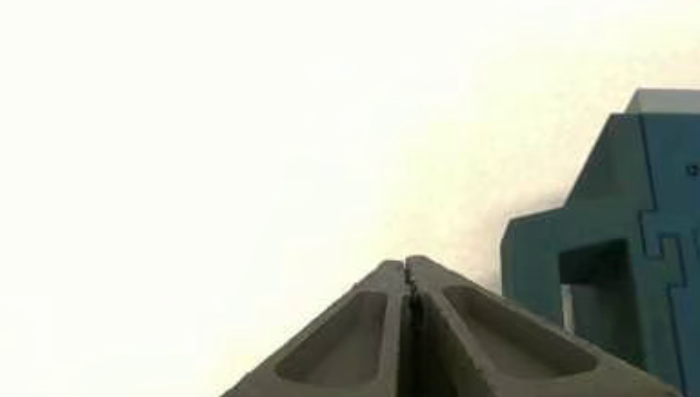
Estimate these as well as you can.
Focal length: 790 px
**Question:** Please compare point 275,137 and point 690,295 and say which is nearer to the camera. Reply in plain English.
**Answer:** Point 690,295, by the look of it.

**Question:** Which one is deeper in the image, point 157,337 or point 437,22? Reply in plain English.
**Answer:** Point 437,22 lies farther out.

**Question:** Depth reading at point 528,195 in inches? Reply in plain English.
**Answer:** The camera is 13.5 inches from point 528,195.

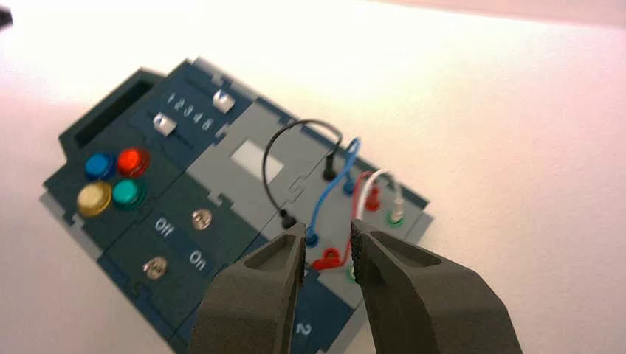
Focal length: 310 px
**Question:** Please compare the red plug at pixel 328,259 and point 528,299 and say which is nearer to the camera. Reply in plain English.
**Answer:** The red plug at pixel 328,259, by the look of it.

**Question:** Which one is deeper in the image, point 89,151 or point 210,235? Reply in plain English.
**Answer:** Point 89,151 lies farther out.

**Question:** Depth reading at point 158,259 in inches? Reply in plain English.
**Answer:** The camera is 10.4 inches from point 158,259.

